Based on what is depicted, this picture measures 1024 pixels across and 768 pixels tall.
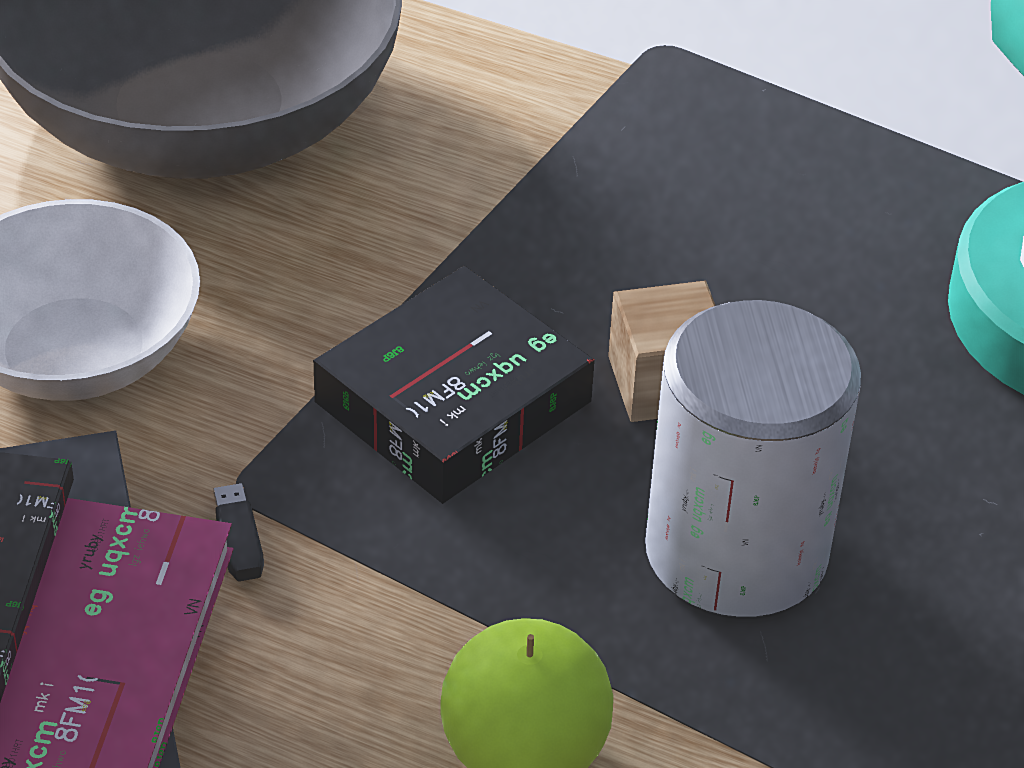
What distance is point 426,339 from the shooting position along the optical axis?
1.067 m

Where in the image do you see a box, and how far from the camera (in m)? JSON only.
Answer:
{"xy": [453, 382], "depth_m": 1.049}

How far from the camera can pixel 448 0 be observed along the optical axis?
2.569m

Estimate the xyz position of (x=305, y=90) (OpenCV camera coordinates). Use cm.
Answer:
(-9.9, -14.1, 121.7)

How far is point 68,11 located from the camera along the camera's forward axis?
1225mm

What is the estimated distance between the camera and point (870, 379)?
1096 millimetres

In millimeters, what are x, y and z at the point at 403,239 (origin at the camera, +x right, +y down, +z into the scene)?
(-50, -66, 1153)

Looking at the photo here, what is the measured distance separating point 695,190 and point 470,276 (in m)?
0.142

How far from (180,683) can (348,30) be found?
0.406m

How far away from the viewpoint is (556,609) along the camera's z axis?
3.279 feet

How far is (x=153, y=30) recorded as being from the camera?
124.4 cm

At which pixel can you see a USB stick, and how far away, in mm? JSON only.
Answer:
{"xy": [240, 532], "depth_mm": 1010}

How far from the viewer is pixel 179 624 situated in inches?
36.79

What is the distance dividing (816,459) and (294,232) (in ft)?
1.044

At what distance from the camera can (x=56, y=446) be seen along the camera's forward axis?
3.337 ft

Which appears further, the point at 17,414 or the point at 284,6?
the point at 284,6

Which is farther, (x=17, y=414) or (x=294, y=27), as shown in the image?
(x=294, y=27)

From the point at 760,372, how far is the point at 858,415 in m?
0.152

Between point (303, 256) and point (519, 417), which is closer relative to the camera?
point (519, 417)
